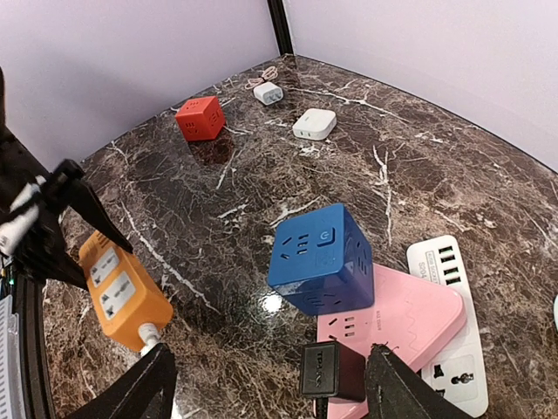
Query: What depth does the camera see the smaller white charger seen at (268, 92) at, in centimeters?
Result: 53.3 cm
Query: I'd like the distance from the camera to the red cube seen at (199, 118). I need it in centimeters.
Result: 47.2 cm
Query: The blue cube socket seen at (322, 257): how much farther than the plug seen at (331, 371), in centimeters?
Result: 3.9 cm
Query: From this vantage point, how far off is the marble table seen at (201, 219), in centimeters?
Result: 37.9 cm
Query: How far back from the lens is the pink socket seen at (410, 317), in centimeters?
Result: 18.6 cm
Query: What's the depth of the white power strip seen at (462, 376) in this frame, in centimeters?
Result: 16.1 cm
